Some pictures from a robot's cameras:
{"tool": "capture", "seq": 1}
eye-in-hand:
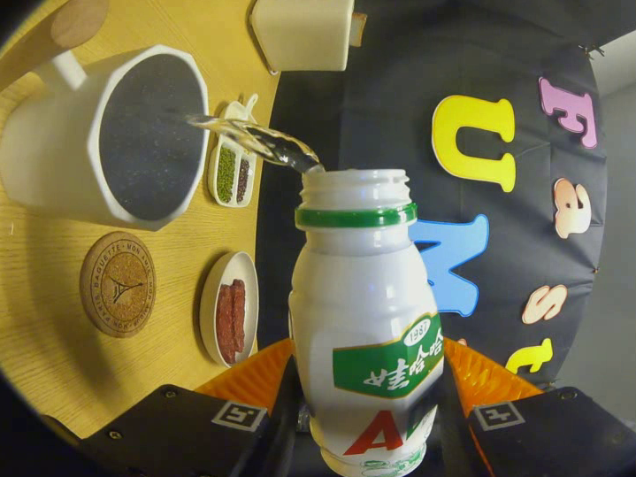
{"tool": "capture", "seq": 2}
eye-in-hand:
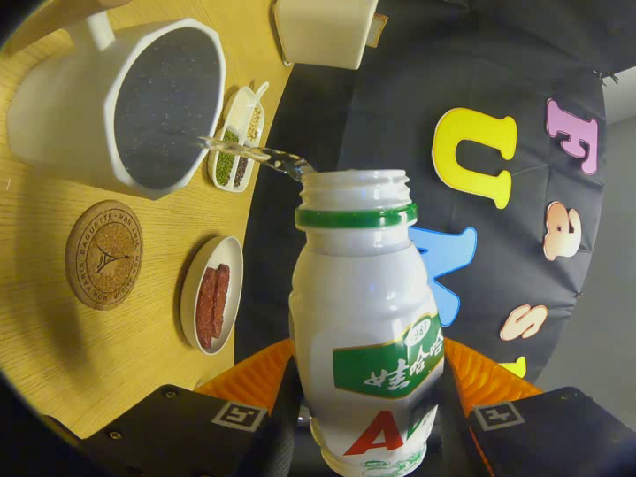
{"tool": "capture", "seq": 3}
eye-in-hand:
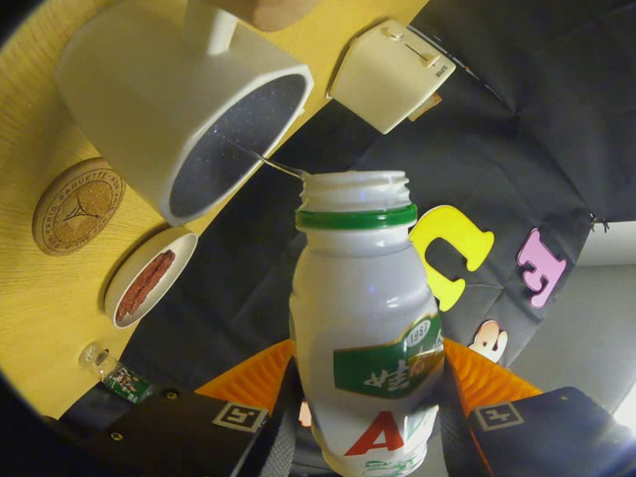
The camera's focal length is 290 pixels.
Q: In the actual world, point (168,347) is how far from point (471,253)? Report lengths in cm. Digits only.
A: 86.4
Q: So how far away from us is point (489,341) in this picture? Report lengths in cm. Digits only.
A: 73.5
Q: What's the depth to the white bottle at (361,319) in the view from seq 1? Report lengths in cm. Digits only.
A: 7.8
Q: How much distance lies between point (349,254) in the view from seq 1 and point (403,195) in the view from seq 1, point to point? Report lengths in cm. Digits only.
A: 2.6
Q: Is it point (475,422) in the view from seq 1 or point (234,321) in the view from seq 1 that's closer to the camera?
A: point (475,422) in the view from seq 1
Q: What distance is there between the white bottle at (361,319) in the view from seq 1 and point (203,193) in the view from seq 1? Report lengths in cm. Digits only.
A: 29.3
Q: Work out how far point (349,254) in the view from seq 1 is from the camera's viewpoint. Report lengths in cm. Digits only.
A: 8.2
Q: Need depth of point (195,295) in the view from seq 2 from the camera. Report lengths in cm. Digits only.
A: 28.7
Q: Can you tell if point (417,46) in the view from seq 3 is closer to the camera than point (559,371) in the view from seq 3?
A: Yes
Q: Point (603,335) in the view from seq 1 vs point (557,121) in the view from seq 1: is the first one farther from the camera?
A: Yes
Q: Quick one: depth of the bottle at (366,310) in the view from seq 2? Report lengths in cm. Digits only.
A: 7.9
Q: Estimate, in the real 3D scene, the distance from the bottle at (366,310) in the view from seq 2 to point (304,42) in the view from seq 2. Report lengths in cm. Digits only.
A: 48.6
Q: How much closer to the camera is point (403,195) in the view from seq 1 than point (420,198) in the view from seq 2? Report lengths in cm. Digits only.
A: 55.0
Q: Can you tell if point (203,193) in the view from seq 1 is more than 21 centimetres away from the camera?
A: Yes
